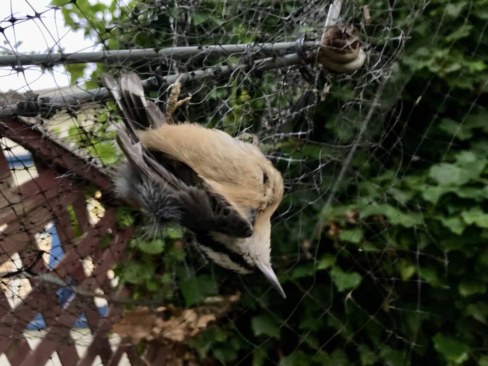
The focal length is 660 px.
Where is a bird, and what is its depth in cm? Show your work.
Pixel: (197, 179)
Endpoints: (101, 77), (285, 294)
Span in the image = sqrt((285 - 101)^2 + (294 - 77)^2) = 285 px
Real span: about 11.0 cm
Depth = focal length * real span / span in the image = 660 * 11.0 / 285 = 25.5 cm
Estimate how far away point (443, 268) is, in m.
0.321
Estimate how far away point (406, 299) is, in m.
0.339
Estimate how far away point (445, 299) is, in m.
0.323
